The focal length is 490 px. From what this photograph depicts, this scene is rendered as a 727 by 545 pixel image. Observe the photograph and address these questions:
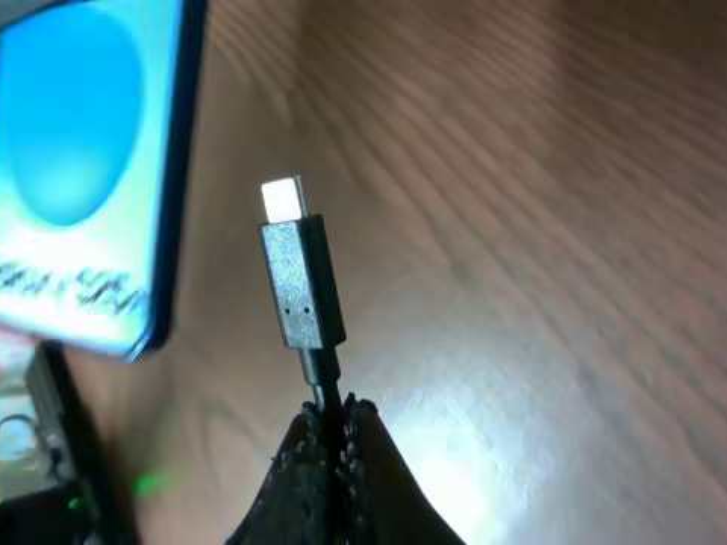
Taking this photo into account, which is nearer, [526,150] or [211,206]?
[526,150]

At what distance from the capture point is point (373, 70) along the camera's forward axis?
1.017 feet

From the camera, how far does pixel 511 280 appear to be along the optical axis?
25.1cm

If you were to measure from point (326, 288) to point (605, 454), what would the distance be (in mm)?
190

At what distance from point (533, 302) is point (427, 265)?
60 mm

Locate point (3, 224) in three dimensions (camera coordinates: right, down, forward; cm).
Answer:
(-9.8, -1.3, 12.5)

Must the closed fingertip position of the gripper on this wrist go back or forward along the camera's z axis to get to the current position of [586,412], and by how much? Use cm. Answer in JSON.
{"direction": "forward", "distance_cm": 13.3}

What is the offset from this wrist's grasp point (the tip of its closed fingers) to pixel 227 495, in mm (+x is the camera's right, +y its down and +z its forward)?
(-93, 133, 265)

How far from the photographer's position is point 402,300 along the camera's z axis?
0.940 ft

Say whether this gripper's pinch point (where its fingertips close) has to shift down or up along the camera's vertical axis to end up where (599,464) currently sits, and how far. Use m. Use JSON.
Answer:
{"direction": "down", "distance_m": 0.050}

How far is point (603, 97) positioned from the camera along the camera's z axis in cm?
23.4

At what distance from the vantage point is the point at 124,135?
10.6 cm

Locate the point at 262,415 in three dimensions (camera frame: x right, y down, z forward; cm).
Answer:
(-7.2, 10.1, 34.4)

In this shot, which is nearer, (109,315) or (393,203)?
(109,315)

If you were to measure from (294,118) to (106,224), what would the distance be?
258 mm

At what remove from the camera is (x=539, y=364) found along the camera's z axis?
241 millimetres

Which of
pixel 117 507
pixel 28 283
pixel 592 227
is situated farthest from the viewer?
pixel 117 507

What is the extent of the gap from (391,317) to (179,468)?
0.242m

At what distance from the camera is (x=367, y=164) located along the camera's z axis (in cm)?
30.7

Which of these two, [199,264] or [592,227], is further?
[199,264]

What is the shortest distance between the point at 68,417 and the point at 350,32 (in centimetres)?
45.7

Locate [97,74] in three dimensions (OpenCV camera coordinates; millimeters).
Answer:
(-63, -47, 110)

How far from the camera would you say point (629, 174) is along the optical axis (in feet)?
0.740

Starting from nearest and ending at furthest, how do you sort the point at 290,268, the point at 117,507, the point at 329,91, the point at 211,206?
the point at 290,268 < the point at 329,91 < the point at 211,206 < the point at 117,507

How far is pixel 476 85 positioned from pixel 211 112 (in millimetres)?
234

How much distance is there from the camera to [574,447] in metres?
0.230

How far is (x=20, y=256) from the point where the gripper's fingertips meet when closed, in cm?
9.5
